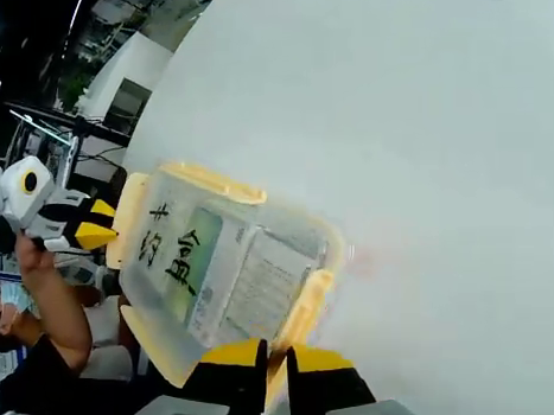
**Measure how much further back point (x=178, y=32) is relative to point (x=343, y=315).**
I'd say 2.453 metres.

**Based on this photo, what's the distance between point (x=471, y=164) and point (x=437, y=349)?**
Somewhere around 0.162 metres.

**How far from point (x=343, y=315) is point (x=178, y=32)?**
Looks like 3.804 metres.

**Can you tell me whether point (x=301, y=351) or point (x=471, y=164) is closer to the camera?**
That would be point (x=301, y=351).

